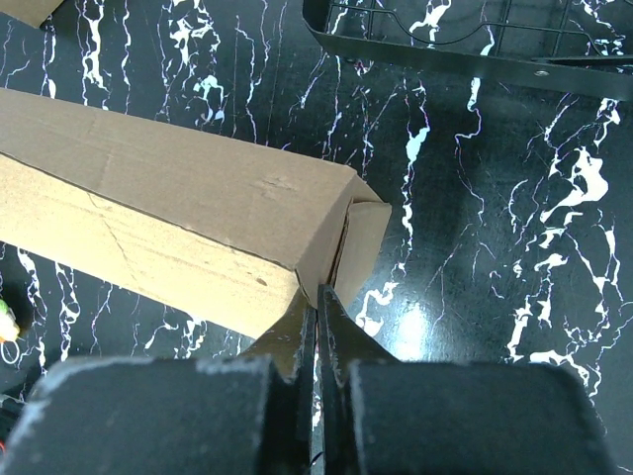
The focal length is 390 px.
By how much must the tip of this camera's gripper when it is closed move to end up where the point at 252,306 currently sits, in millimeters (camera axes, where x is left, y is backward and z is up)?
(25, -2, -6)

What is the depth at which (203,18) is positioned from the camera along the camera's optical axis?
1.115 ft

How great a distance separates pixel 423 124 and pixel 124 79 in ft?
0.935

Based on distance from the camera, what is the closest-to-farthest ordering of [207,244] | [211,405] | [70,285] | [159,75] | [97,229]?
[211,405]
[207,244]
[97,229]
[159,75]
[70,285]

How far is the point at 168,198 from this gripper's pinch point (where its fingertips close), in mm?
67

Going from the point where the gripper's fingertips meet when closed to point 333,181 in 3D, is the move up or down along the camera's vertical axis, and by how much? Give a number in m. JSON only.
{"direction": "up", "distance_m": 0.043}

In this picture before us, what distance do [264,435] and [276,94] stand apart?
0.329 meters

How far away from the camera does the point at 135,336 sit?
40.4cm

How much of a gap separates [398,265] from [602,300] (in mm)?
152

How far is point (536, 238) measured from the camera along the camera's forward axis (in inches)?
11.44

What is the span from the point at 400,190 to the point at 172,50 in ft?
0.797

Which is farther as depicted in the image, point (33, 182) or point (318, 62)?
point (318, 62)

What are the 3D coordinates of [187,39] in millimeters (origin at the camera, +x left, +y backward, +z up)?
(120, -346, 183)

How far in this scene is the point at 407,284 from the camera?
321 millimetres

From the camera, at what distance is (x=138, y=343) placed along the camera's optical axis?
1.324 feet

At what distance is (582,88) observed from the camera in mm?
249

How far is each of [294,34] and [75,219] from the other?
0.238 meters

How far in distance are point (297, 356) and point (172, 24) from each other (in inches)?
14.62

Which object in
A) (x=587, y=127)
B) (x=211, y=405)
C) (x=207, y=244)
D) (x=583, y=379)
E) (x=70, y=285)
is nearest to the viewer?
(x=211, y=405)

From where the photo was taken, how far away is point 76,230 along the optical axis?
0.575ft

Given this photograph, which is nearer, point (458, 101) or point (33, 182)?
point (33, 182)

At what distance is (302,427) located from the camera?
5.8 centimetres

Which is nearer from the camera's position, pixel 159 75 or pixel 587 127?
pixel 587 127

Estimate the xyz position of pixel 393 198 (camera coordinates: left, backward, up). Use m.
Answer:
(-0.059, -0.316, 0.035)

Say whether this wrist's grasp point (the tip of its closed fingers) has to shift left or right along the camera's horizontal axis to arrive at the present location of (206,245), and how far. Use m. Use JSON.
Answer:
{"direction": "left", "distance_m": 0.039}

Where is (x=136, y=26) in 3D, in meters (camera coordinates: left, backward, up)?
(0.172, -0.358, 0.201)

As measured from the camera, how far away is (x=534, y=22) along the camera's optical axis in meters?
0.274
